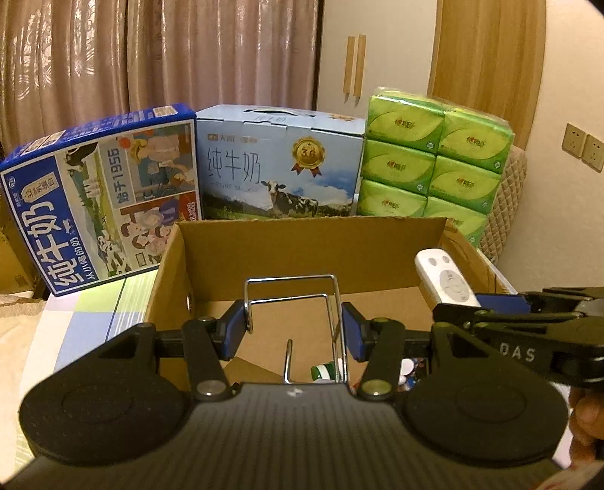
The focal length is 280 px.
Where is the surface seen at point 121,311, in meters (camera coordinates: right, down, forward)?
(-0.241, 0.101, 0.328)

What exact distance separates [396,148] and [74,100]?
141.6cm

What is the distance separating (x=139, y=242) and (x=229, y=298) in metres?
0.15

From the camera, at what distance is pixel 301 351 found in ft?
1.02

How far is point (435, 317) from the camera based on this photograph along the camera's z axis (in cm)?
18.2

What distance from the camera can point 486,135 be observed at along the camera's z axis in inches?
14.50

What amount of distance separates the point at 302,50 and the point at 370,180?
0.98 metres

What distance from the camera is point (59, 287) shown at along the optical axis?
1.025 feet

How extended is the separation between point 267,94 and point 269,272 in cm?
108.8

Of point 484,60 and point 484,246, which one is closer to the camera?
point 484,60

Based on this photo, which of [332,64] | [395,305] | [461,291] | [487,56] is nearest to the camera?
[461,291]

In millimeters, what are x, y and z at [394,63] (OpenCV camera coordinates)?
(266, -472, 617)

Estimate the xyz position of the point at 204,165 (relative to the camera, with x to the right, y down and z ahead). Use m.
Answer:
(-0.145, -0.117, 0.424)

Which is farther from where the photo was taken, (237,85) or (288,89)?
(288,89)

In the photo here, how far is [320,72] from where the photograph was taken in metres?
1.12

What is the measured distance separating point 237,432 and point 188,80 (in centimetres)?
139.3

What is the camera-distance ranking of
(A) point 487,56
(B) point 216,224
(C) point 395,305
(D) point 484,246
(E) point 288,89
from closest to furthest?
(B) point 216,224
(C) point 395,305
(A) point 487,56
(D) point 484,246
(E) point 288,89

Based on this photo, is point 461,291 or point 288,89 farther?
point 288,89

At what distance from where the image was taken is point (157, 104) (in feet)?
3.46

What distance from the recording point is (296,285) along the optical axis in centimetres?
36.0

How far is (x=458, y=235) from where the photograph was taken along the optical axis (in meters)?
0.30

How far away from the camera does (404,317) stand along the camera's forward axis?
35.8cm

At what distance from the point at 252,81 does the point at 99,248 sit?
3.525ft
